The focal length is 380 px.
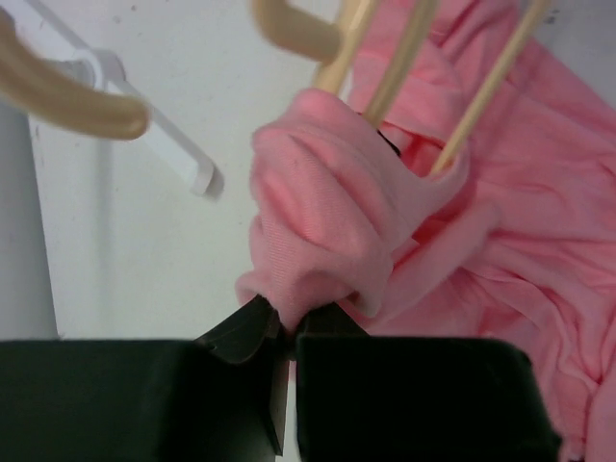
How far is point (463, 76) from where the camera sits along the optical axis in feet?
0.787

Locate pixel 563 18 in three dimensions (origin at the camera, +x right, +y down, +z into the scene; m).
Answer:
(0.158, -0.136, 0.233)

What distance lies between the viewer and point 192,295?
444mm

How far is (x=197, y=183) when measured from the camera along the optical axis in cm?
36.3

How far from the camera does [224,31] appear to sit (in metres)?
0.338

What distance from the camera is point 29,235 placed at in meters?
0.574

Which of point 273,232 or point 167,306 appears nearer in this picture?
point 273,232

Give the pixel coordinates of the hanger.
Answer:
(390, 82)

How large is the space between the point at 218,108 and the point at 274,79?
0.068m

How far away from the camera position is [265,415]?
0.279 feet

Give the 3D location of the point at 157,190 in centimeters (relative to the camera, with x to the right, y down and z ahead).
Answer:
(-17.4, -5.2, 42.6)

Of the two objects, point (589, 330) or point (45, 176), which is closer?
point (589, 330)

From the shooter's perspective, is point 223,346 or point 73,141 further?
point 73,141

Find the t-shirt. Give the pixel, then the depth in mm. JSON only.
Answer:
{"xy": [327, 221], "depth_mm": 104}

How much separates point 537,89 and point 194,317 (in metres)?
0.405

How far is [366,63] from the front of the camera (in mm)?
246

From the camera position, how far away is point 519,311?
26.6cm

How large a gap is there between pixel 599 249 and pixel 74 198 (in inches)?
22.35

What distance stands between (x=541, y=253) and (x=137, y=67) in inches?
16.35
